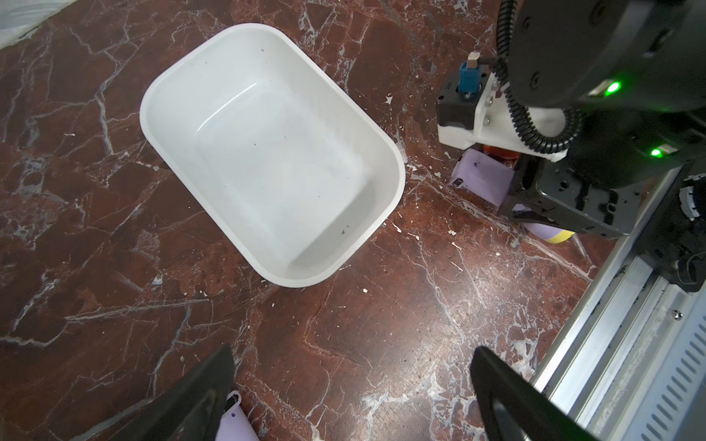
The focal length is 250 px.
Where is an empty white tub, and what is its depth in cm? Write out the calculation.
Location: (160, 96)
Edges: (204, 209), (345, 93)
Span in the image = √((345 - 204)² + (209 - 93)²) = 183 px
Actual span ≈ 16.8 cm
Distance from the camera = focal length · actual span / span in the image = 250 · 16.8 / 183 = 23.0 cm
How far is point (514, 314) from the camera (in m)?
0.267
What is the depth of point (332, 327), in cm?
25.8
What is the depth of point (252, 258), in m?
0.206
